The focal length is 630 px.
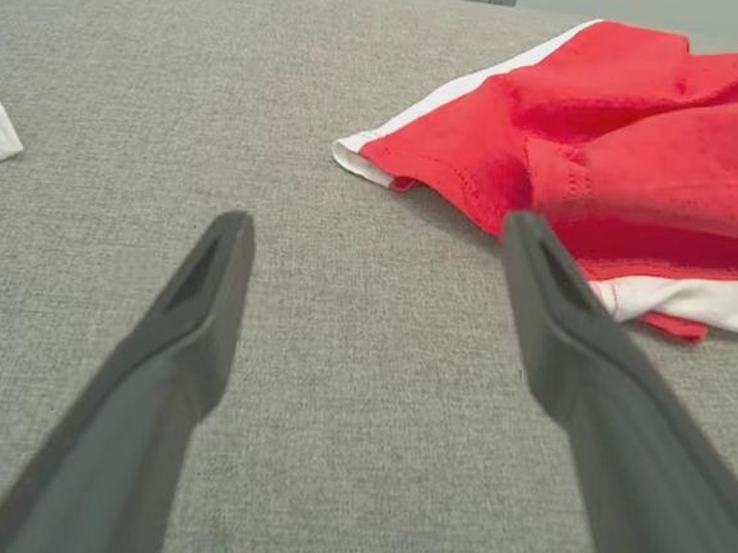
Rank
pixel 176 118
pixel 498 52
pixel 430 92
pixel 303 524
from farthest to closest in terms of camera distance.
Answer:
1. pixel 498 52
2. pixel 430 92
3. pixel 176 118
4. pixel 303 524

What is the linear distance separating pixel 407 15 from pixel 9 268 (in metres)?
0.28

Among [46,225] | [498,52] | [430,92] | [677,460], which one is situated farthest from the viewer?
[498,52]

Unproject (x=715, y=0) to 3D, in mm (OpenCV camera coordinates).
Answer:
(435, -344, 736)

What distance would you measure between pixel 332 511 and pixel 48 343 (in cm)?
9.4

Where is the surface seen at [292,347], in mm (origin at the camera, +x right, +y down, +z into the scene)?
(-23, 21, 191)

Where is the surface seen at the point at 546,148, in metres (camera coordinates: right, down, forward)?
(0.062, -0.045, 0.213)

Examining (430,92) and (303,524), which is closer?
(303,524)

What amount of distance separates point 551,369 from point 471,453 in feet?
0.33

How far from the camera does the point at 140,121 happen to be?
252 millimetres

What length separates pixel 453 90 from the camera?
0.28 metres

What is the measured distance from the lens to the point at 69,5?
0.32 metres

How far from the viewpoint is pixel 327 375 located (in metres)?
0.19

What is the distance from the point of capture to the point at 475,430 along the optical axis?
18.3 cm

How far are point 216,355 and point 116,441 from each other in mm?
19

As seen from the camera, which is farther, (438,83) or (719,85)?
(438,83)

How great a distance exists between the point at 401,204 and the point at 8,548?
0.19m

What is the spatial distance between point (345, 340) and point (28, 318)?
9.5 centimetres

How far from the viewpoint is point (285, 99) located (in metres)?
0.28

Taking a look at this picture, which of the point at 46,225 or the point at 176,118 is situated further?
the point at 176,118

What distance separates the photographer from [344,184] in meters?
0.24

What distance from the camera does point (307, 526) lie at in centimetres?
16.2

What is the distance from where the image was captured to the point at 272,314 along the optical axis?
7.80 inches
